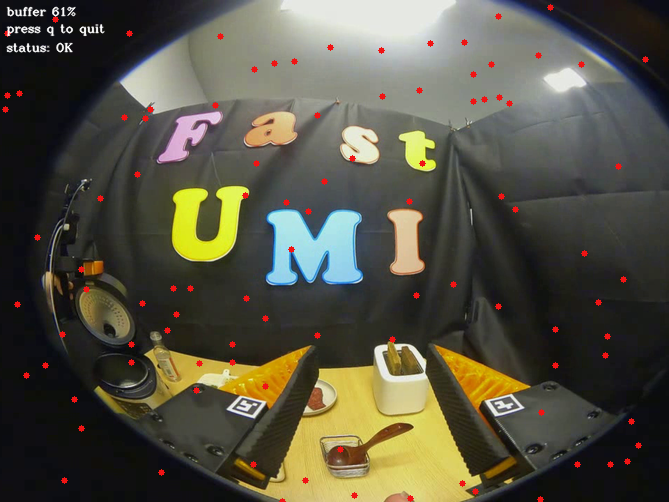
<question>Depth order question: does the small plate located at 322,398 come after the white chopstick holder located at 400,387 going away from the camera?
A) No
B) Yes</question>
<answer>B) Yes</answer>
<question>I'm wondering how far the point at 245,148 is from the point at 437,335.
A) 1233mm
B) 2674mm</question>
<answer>A) 1233mm</answer>
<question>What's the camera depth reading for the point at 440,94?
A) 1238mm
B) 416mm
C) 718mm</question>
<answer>A) 1238mm</answer>
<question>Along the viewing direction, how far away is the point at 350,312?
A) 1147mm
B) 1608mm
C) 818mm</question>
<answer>C) 818mm</answer>
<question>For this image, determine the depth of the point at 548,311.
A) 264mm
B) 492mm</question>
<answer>B) 492mm</answer>
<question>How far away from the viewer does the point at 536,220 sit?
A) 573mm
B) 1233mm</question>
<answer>A) 573mm</answer>
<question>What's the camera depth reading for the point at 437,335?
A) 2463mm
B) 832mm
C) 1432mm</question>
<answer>B) 832mm</answer>
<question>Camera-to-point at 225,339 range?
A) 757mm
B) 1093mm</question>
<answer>A) 757mm</answer>
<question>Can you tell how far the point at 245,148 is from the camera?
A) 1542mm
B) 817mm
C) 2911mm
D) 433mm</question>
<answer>B) 817mm</answer>
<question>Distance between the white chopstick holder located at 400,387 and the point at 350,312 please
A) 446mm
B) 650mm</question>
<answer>A) 446mm</answer>
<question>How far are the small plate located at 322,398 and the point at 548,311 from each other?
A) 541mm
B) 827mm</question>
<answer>B) 827mm</answer>
